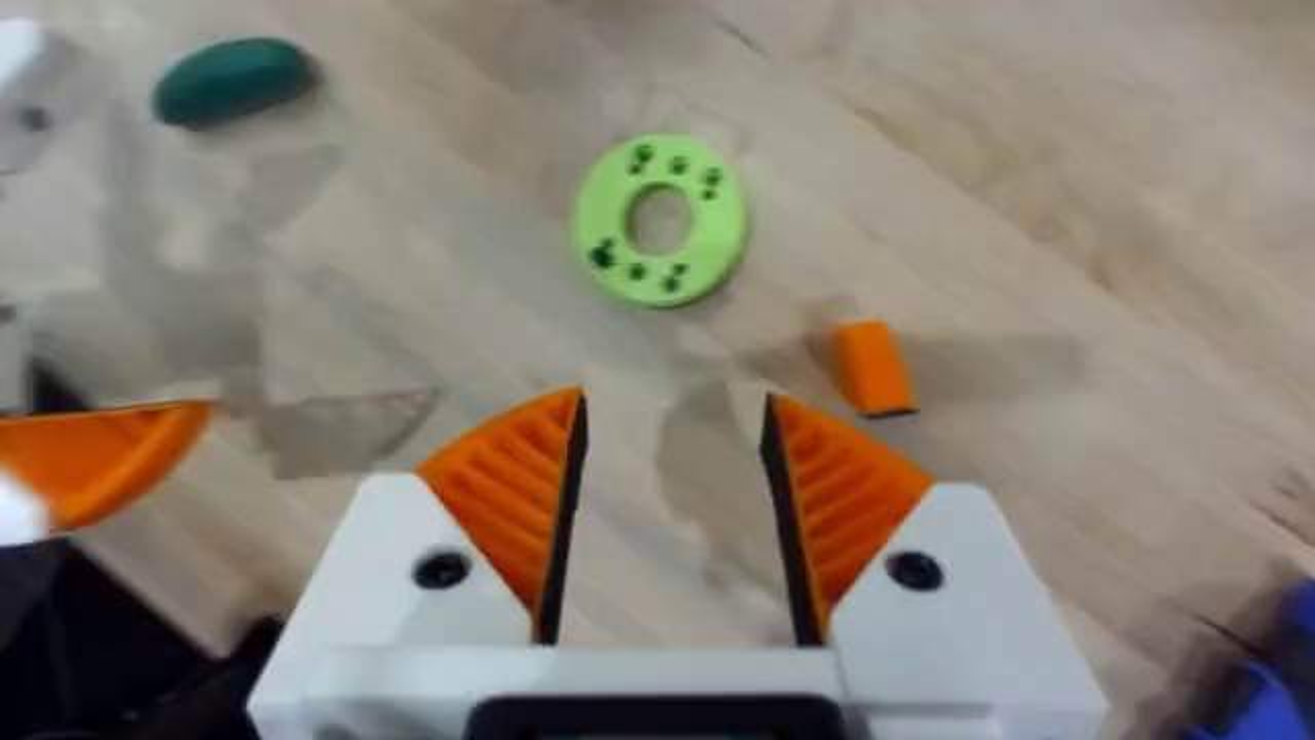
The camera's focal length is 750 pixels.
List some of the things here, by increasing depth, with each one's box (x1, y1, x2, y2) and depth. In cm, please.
- orange block: [415, 386, 588, 643], 11.1 cm
- orange block: [760, 395, 935, 643], 11.2 cm
- orange block: [0, 401, 214, 530], 25.1 cm
- orange block: [834, 321, 916, 417], 32.6 cm
- lime green ring: [573, 134, 748, 308], 39.1 cm
- dark green oval object: [154, 39, 314, 130], 40.8 cm

